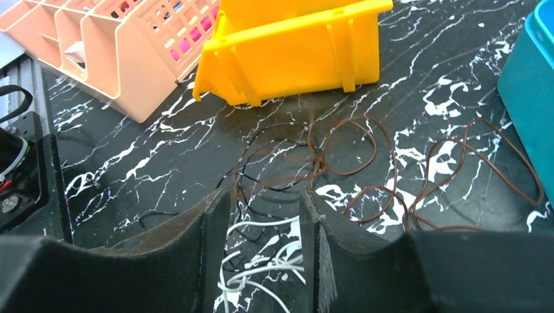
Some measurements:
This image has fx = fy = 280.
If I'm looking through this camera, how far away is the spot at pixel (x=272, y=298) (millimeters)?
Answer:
Its depth is about 184 mm.
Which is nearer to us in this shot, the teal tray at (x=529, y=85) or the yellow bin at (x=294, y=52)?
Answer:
The teal tray is nearer.
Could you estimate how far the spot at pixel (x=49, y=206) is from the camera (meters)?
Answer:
0.301 m from the camera.
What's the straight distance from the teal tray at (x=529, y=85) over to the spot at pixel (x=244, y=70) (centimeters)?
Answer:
Roughly 19.7 cm.
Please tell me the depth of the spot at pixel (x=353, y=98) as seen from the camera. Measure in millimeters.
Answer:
Looks like 251 mm.
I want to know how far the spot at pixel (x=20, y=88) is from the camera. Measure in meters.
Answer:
The camera is 0.354 m from the spot at pixel (x=20, y=88).
